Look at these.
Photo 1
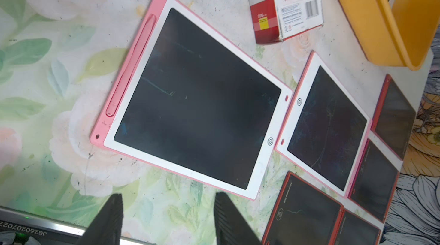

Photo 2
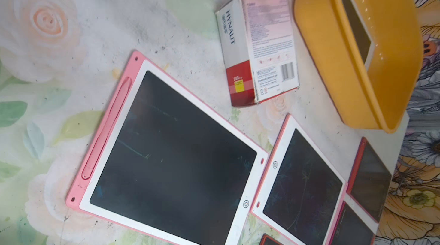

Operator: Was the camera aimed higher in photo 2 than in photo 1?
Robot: yes
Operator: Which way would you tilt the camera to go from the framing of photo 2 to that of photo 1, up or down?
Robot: down
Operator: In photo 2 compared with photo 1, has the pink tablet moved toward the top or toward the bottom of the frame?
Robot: toward the bottom
